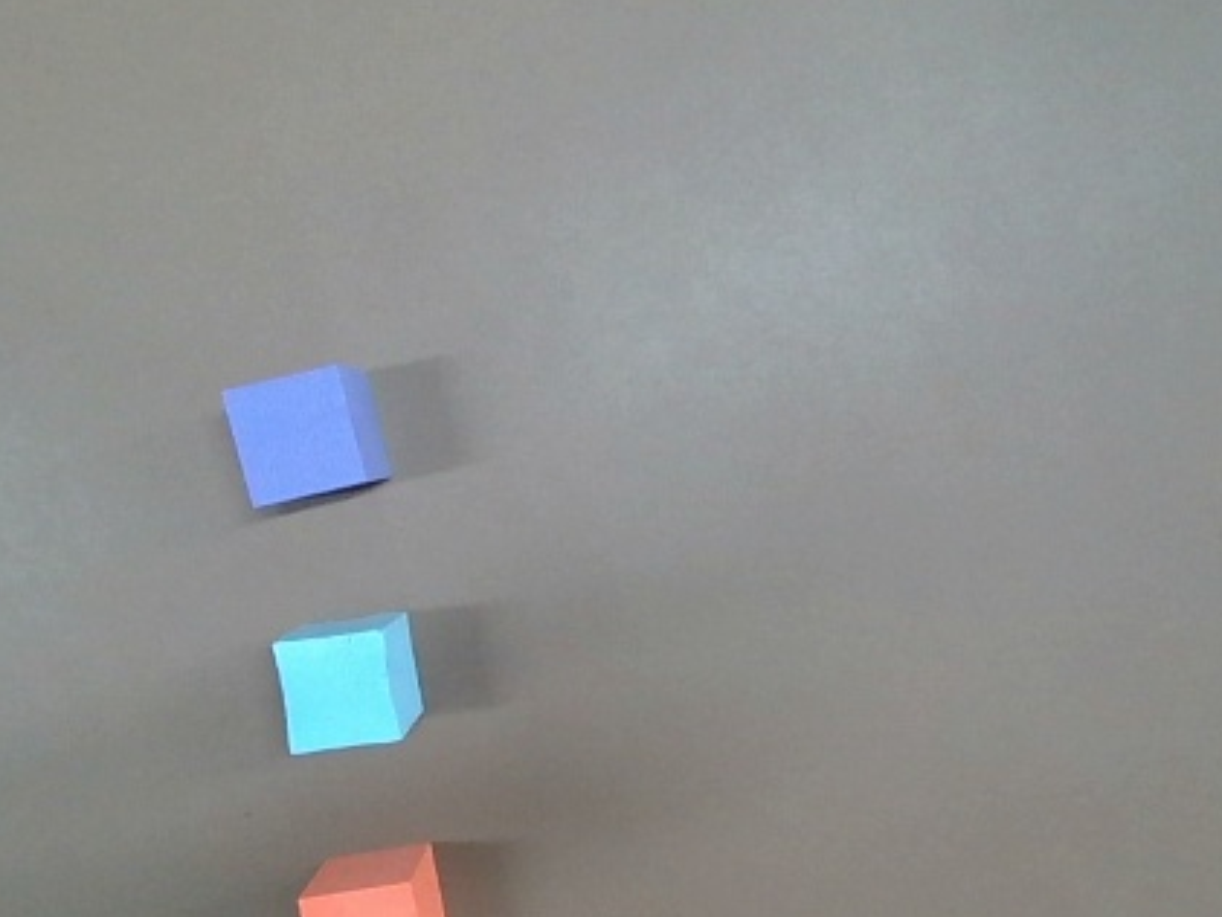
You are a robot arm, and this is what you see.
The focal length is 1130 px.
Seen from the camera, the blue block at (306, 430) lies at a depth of 551 mm.
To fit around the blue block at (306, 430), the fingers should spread 74 mm.
